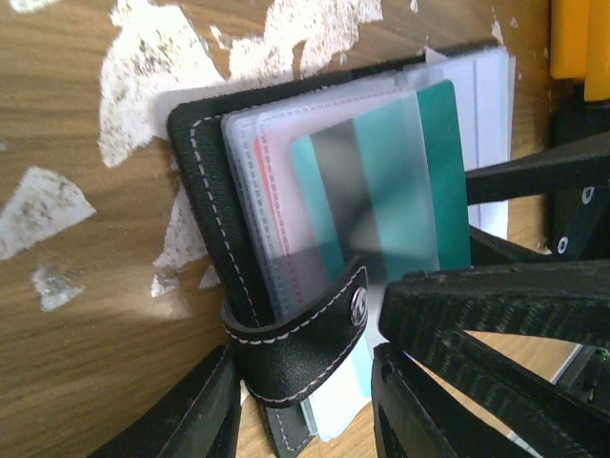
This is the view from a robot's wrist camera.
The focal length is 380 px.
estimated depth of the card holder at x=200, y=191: 79 millimeters
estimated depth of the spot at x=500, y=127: 160 millimeters
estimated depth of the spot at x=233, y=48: 86 millimeters
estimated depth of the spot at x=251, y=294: 88 millimeters
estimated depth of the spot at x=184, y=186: 82 millimeters
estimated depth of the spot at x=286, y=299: 89 millimeters
